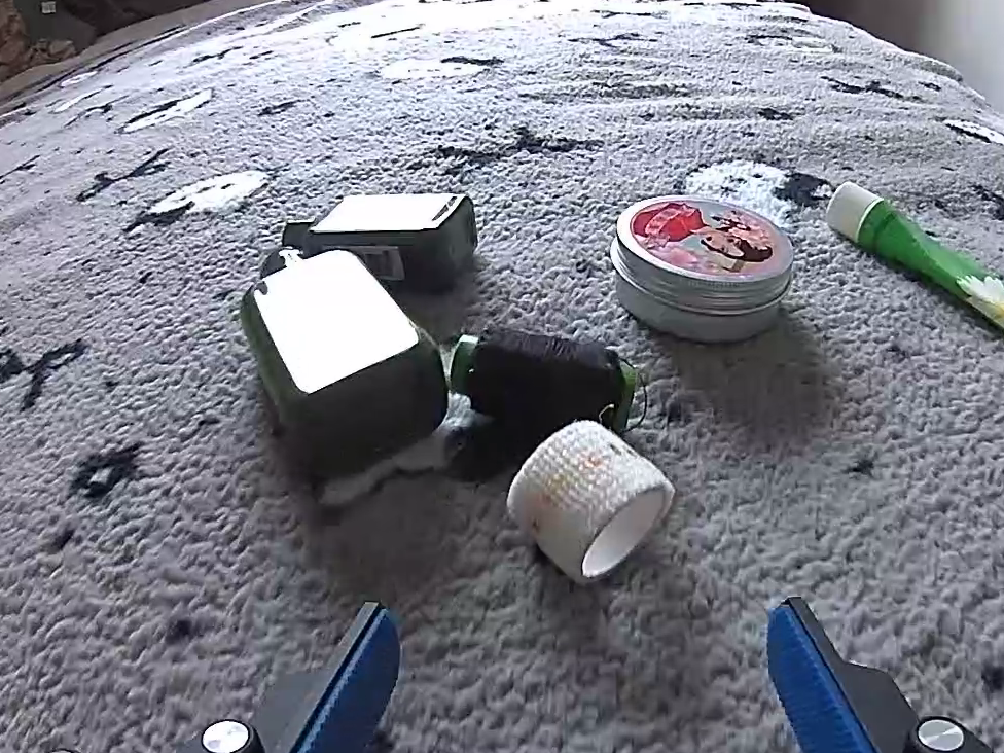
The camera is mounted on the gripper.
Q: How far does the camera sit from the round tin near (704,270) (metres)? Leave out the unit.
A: 0.204
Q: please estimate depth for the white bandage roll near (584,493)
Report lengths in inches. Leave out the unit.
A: 5.6
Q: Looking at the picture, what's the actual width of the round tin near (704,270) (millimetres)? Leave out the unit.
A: 64
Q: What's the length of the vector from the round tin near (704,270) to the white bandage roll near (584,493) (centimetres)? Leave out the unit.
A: 10.2
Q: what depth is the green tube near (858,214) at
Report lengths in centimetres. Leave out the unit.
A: 27.1
